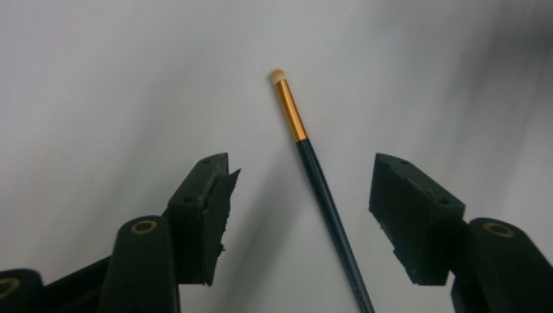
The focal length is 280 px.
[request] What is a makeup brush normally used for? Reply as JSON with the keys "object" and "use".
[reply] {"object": "makeup brush", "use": "applying or blending makeup"}
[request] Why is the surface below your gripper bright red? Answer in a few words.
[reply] It isn't red; it's pale grey or white.
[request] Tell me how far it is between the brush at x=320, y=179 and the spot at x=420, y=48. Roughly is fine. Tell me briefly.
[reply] I'd say 0.11 m.
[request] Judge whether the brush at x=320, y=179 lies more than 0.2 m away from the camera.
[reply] no
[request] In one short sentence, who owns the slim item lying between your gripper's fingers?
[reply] I can't tell from the photo who owns it.
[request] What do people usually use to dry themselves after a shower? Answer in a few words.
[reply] A bath towel.
